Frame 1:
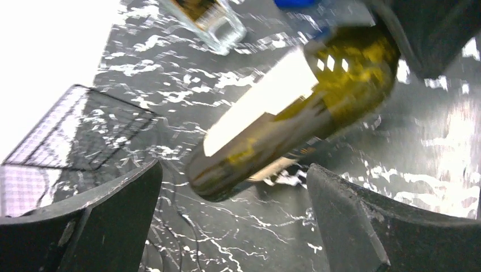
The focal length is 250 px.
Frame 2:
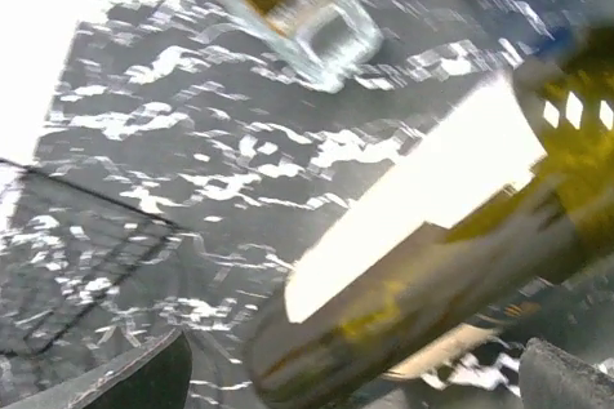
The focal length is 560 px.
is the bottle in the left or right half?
right

